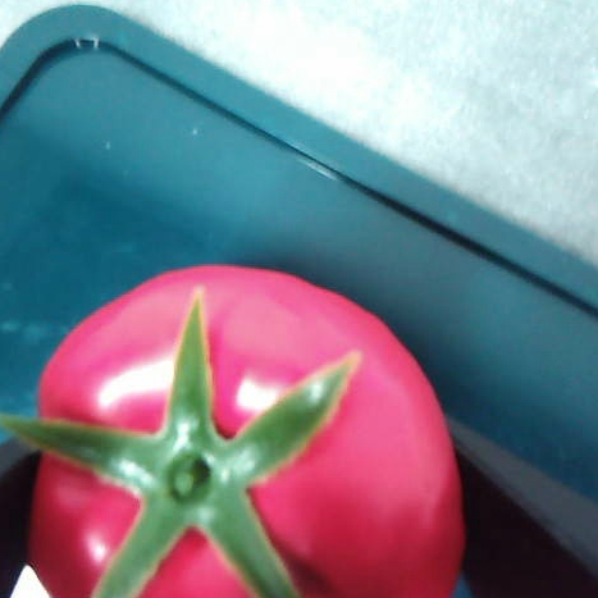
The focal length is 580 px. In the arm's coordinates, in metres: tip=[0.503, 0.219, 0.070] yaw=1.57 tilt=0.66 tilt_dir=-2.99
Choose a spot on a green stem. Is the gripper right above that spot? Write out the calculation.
Green stem: at (190, 470)
Where the gripper would land: (249, 430)
Gap right in the picture ≈ -0.003 m
Gap up in the picture ≈ -0.007 m
Picture right, in the arm's axes = (cos(yaw), sin(yaw)) = (cos(1.57), sin(1.57)) = (0.001, 1.000)
Picture up, in the arm's axes = (-sin(yaw), cos(yaw)) = (-1.000, 0.001)
Move = gap right · picture right + gap up · picture up = -0.003 · (0.001, 1.000) + (-0.007) · (-1.000, 0.001) = (0.007, -0.003) m
Target = tip + move = (0.503, 0.219) + (0.007, -0.003) = (0.510, 0.216) m
Length of the move = √(0.007² + (-0.003)²) = 0.008 m
Lined up (within 0.02 m)? 0.008 < 0.02, so yes
